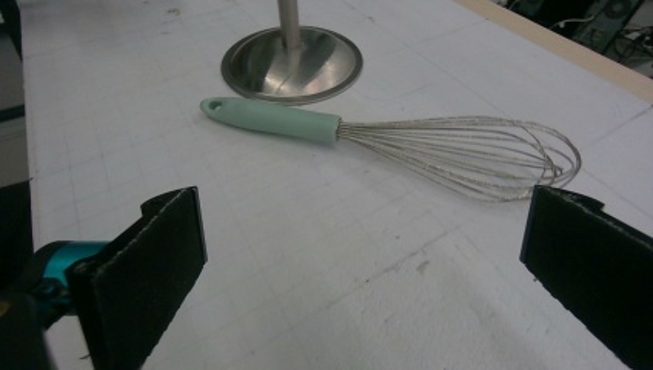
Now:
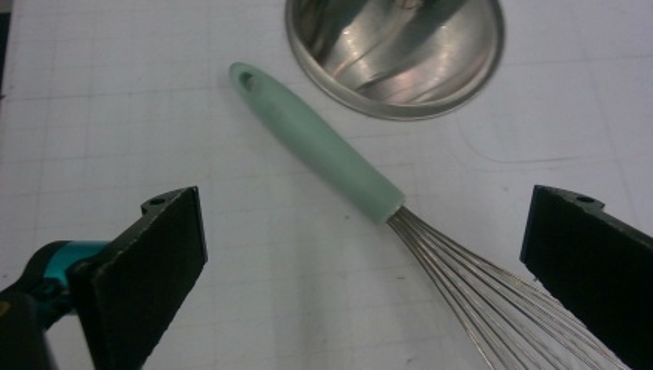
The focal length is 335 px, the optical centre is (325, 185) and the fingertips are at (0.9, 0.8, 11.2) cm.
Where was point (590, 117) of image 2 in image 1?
[427, 66]
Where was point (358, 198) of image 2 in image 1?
[311, 132]
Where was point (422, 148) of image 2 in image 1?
[341, 108]
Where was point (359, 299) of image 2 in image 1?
[346, 192]
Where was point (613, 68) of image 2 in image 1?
[424, 45]
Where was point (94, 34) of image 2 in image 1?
[94, 125]
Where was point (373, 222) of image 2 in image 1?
[332, 149]
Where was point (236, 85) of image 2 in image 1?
[208, 113]
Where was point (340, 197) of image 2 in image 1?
[303, 147]
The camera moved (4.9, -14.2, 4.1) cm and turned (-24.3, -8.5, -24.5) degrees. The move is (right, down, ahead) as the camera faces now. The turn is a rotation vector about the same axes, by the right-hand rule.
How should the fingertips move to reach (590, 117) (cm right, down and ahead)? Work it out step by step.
Match in image 1: (427, 66)
Lens distortion: small
Corrected for the turn = (427, 66) rotated by (24.3, 8.5, 24.5) degrees = (614, -56)
Disparity in y = -56 - 117 = -173 px
Pixels from centre = -56 - 185 = -241 px
Depth = (focal length × move down - pixels from centre × move ahead) / disparity = (335 × (-14.2) - (-241) × 4.1) / (-173) = (-4757 - (-988.1)) / (-173) = -3768.9 / (-173) = 21.8 cm
Right of the camera ≈ 17.5 cm
Down from the camera ≈ -4.5 cm
From the fingertips = (right, down, depth) - fingertips = (17.5, -4.5, 21.8) - (0.9, 0.8, 11.2) = (16.6, -5.3, 10.6) cm
If I closed now, would that point be between the fingertips? no
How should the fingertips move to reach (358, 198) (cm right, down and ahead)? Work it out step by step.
Match in image 1: (311, 132)
Lens distortion: small
Corrected for the turn = (311, 132) rotated by (24.3, 8.5, 24.5) degrees = (424, -21)
Disparity in y = -21 - 198 = -219 px
Pixels from centre = -21 - 185 = -206 px
Depth = (focal length × move down - pixels from centre × move ahead) / disparity = (335 × (-14.2) - (-206) × 4.1) / (-219) = (-4757 - (-844.6)) / (-219) = -3912.4 / (-219) = 17.9 cm
Right of the camera = (x - centre x) × depth / focal length = (358 - 325) × 17.9 / 335 = 1.8 cm
Down from the camera = (y - centre y) × depth / focal length = (198 - 185) × 17.9 / 335 = 0.7 cm
From the fingertips = (right, down, depth) - fingertips = (1.8, 0.7, 17.9) - (0.9, 0.8, 11.2) = (0.9, -0.1, 6.7) cm
If I closed now, would that point be between the fingertips? no
